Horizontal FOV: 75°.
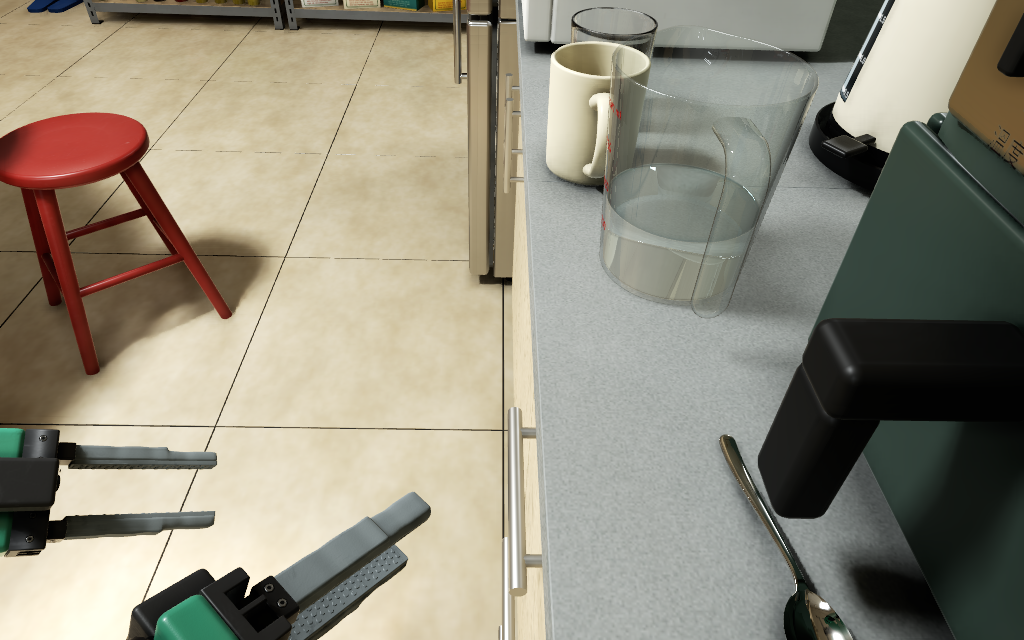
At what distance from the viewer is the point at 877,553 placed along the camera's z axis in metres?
0.321

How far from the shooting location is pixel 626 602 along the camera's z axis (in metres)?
0.299

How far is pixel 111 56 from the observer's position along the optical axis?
2893 mm

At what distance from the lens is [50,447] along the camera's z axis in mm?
468

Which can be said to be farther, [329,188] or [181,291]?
[329,188]

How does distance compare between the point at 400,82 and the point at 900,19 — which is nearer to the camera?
the point at 900,19

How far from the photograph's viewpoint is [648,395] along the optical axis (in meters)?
0.393

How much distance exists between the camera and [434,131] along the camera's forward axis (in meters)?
2.458

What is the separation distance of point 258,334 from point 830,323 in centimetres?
155.8

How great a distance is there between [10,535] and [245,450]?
950 mm

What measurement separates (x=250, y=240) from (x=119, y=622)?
1.089 metres

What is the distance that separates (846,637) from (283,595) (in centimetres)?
24.6

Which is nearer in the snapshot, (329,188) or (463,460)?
(463,460)

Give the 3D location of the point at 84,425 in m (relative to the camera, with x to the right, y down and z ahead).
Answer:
(-0.885, 0.218, 1.391)

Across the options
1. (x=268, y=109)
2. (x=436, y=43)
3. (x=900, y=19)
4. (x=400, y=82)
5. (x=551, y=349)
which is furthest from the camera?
(x=436, y=43)

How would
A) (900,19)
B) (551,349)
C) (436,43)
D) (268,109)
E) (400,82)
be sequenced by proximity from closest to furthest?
1. (551,349)
2. (900,19)
3. (268,109)
4. (400,82)
5. (436,43)

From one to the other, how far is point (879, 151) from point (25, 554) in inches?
28.52

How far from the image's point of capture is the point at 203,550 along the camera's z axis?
46.84 inches

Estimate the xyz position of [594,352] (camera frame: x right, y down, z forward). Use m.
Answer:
(0.051, 0.020, 0.419)

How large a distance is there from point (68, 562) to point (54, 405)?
40.9 cm

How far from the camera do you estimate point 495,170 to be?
1.592 metres

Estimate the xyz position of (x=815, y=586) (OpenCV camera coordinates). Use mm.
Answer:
(139, 122, 307)

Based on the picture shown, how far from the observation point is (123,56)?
2.898m
